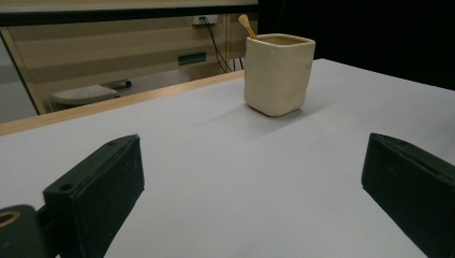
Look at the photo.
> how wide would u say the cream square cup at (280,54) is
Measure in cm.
Something like 9.6 cm.
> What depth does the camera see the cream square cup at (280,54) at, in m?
Estimated at 0.304 m.
